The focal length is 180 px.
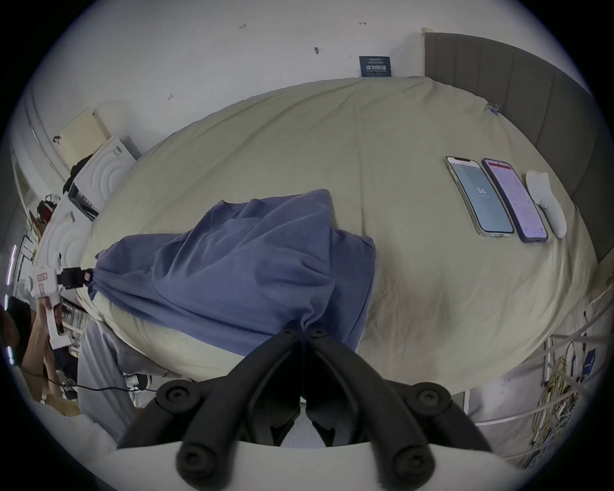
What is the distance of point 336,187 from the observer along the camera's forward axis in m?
0.204

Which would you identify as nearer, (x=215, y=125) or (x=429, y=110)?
(x=429, y=110)

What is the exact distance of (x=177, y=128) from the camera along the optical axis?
0.926 m

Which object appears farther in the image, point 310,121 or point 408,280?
point 310,121

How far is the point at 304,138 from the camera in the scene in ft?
0.914

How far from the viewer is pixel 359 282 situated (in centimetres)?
13.8

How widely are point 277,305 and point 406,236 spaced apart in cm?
13.1

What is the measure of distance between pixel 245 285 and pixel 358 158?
0.695 ft

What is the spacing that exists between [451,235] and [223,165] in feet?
1.195

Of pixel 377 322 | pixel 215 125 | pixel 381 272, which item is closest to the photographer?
pixel 377 322

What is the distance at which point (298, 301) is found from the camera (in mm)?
125

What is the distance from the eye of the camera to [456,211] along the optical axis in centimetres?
15.7

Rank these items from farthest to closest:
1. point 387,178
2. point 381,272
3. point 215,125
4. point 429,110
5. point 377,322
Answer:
point 215,125, point 429,110, point 387,178, point 381,272, point 377,322

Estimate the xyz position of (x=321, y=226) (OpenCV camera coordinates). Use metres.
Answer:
(0.012, -0.017, 0.159)

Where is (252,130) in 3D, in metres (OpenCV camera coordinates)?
(-0.126, -0.264, 0.351)

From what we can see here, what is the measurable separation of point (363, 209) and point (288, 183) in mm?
102

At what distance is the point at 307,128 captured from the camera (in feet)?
0.976

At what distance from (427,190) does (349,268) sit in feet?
0.465

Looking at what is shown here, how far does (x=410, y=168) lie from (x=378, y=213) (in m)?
0.095

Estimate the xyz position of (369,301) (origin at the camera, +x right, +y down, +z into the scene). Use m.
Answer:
(0.049, 0.044, 0.133)

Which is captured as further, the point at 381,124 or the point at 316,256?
the point at 381,124

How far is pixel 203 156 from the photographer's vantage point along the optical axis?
34.5 centimetres

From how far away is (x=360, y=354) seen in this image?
0.377 feet
